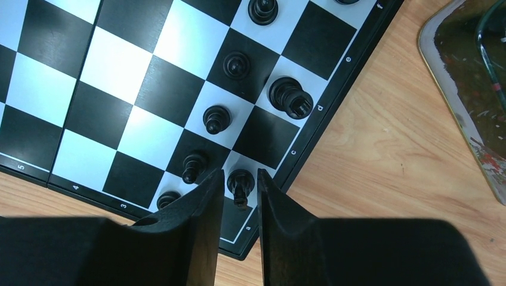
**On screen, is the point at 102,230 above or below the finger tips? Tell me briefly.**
In the image, the point at 102,230 is below the finger tips.

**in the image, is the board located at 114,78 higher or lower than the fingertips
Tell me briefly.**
The board located at 114,78 is higher in the image.

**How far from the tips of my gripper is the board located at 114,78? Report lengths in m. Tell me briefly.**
approx 0.089 m

